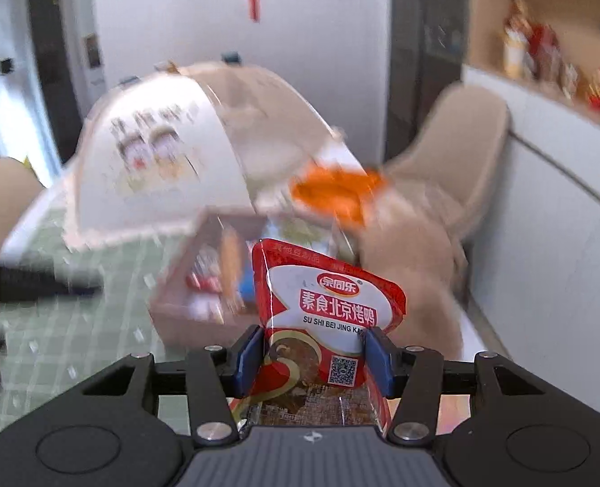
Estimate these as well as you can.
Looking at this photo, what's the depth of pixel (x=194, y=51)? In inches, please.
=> 67.7
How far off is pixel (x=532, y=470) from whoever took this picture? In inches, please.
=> 1.4
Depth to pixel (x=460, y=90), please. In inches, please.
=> 44.7
